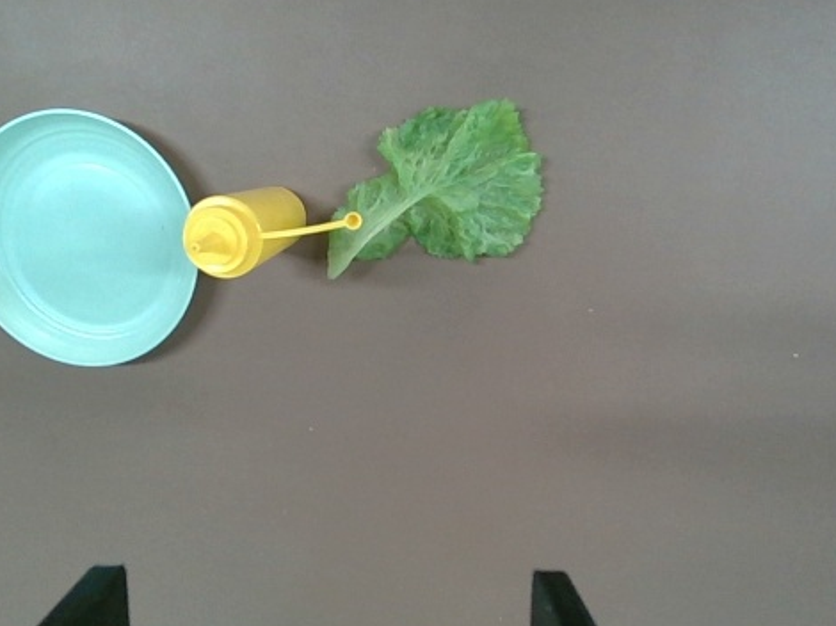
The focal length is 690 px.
### In the camera image, which side of the green lettuce leaf, right or left, is the one nearer the gripper?
left

### If motion from the yellow squeeze bottle @ <237, 230>'s position to the green lettuce leaf's position continued one more equal step, would it end up to the right or left of the green lettuce leaf?
right

### From the camera's perspective, if the gripper moves sideways to knock the yellow squeeze bottle @ <237, 230> aside, is the gripper side closest to the yellow squeeze bottle @ <237, 230> its right or left?
left

